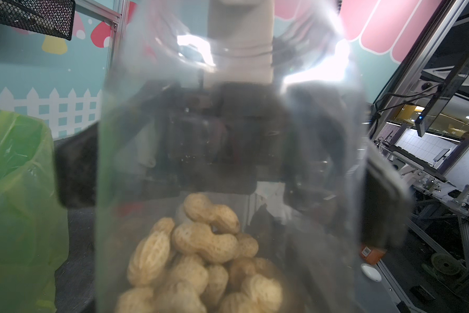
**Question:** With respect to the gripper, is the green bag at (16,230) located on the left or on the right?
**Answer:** left

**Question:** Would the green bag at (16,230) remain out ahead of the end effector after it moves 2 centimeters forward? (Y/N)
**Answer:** Y

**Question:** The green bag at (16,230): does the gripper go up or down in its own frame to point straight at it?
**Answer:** down

